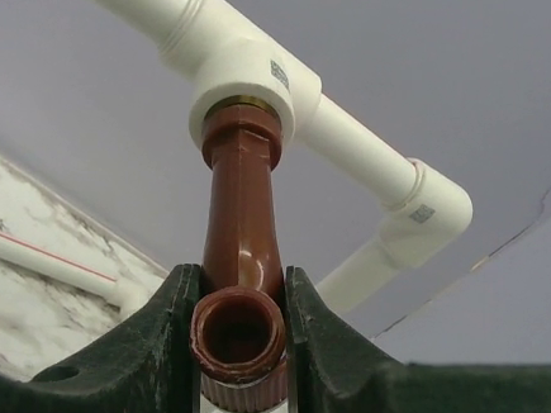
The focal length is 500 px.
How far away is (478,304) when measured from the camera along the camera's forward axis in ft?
1.970

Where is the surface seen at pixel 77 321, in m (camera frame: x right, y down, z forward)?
(-0.212, 0.123, 0.522)

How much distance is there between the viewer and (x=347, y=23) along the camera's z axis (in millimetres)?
504

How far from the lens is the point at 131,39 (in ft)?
1.738

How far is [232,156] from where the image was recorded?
152 mm

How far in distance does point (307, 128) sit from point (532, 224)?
19.45 inches

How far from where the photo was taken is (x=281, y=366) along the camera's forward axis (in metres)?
0.110

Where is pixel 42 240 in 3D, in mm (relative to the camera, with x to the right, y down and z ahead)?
(-268, 39, 562)

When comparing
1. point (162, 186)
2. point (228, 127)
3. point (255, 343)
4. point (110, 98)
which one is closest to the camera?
point (255, 343)

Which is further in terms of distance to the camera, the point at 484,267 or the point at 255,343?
the point at 484,267

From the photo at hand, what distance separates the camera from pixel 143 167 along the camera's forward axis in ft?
1.999

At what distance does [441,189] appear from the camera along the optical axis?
0.823 ft

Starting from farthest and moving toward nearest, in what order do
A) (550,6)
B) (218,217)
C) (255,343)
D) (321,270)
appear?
(321,270) → (550,6) → (218,217) → (255,343)

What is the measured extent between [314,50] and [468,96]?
6.72 inches

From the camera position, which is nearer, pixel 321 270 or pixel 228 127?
pixel 228 127

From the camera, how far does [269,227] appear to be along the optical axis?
0.449ft

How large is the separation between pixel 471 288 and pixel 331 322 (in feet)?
1.907

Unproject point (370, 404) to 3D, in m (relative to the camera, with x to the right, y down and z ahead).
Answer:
(0.007, 0.016, 0.039)

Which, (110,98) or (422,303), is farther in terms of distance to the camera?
(422,303)

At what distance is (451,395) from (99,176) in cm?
63.4

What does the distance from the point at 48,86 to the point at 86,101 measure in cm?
4.6

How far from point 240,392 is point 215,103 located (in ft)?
0.317

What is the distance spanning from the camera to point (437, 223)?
255mm
